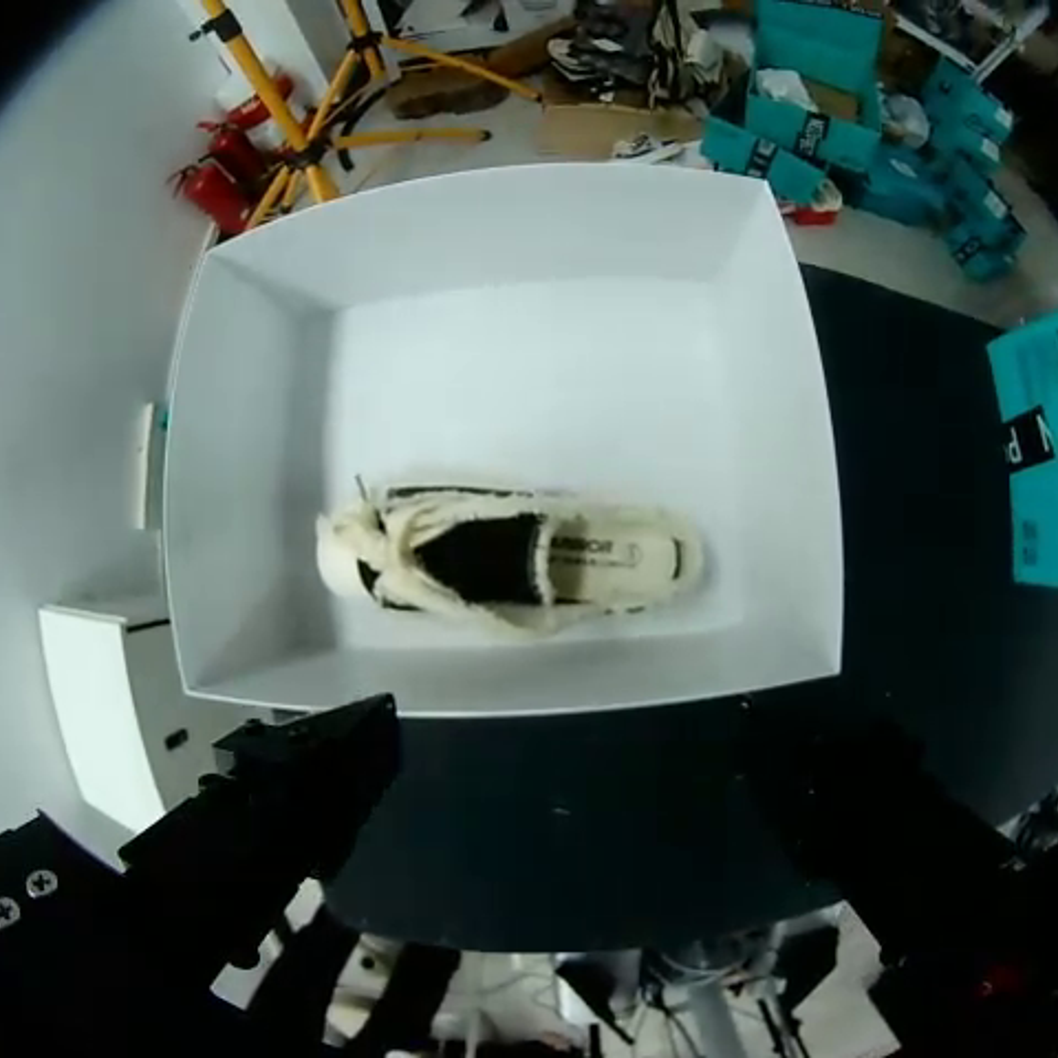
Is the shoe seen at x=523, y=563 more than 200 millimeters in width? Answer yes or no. no
